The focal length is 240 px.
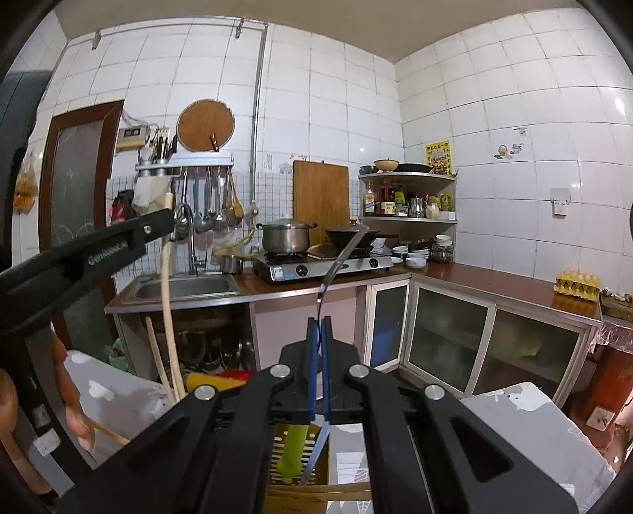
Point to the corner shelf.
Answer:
(410, 197)

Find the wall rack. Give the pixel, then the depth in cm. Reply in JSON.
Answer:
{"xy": [184, 162], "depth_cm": 115.2}

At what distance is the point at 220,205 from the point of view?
1.33 m

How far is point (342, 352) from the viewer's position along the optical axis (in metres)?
0.09

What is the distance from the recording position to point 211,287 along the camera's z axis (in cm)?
103.8

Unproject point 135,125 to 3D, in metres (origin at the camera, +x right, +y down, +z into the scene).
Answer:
(-1.106, -0.818, 1.003)

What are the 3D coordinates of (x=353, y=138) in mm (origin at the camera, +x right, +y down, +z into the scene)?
(282, -944, 1729)

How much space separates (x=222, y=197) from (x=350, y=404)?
144.7 cm

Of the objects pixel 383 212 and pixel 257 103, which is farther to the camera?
pixel 383 212

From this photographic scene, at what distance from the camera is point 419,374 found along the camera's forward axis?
129.8 cm

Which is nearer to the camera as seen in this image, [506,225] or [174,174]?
[174,174]

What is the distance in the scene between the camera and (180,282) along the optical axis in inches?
42.70

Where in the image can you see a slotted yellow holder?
(321, 473)

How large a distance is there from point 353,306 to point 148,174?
1349 mm

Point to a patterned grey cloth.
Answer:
(530, 427)

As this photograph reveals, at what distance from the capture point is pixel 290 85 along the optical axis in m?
1.43

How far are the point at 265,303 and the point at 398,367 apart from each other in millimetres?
1033

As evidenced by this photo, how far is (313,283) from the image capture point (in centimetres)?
110.0

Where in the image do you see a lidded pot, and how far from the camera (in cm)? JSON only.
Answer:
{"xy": [286, 237], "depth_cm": 117.9}

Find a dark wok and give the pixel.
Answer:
(348, 236)

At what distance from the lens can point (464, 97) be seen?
1.31m

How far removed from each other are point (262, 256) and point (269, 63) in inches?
55.81

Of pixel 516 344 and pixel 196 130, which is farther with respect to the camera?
pixel 196 130
